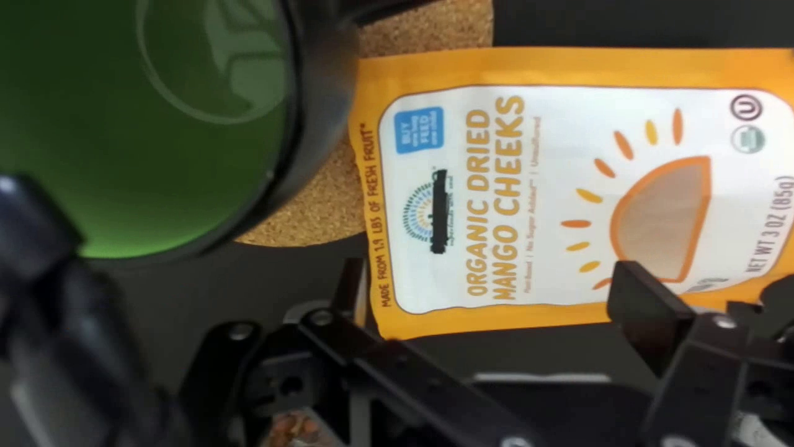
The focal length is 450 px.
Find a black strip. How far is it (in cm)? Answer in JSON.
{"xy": [439, 238], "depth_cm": 21.2}
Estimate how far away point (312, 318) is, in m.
0.12
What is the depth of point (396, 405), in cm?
8.3
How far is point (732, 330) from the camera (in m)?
0.11
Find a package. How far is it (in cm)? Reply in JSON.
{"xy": [558, 160], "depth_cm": 19.0}
